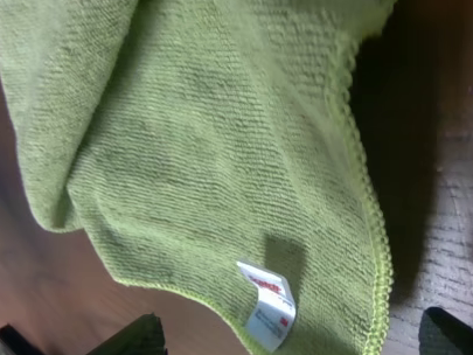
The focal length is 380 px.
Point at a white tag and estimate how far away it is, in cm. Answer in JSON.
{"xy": [272, 317], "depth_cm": 14.6}
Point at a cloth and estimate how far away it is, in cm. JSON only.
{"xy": [192, 155], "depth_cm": 14.9}
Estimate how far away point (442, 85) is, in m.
0.089
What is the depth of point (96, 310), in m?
0.303
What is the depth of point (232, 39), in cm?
11.4
